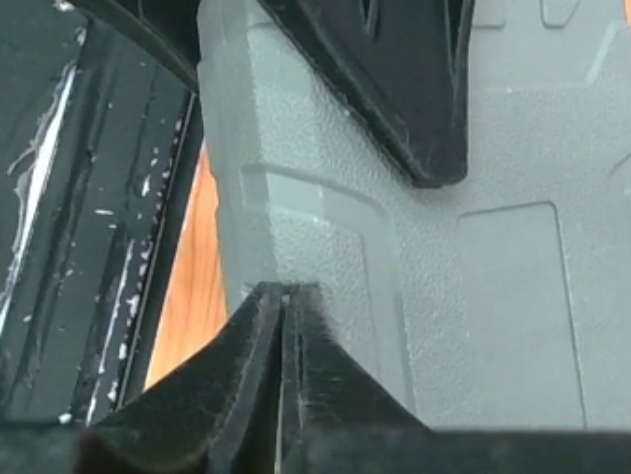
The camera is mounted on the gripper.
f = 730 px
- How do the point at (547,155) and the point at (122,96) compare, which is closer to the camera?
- The point at (547,155)
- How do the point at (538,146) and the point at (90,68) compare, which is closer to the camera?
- The point at (538,146)
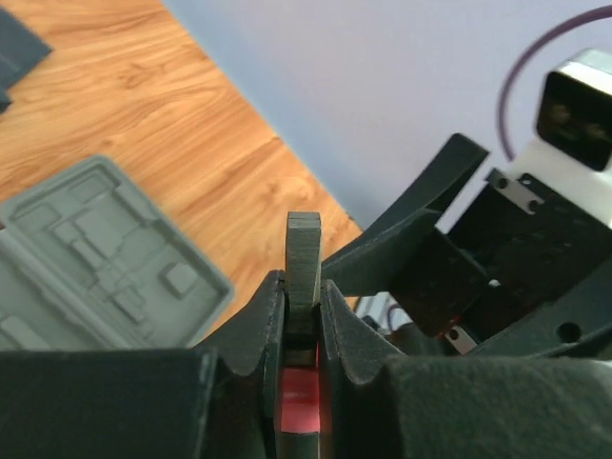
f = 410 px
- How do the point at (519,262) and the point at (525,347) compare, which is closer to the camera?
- The point at (525,347)
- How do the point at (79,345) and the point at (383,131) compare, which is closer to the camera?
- The point at (79,345)
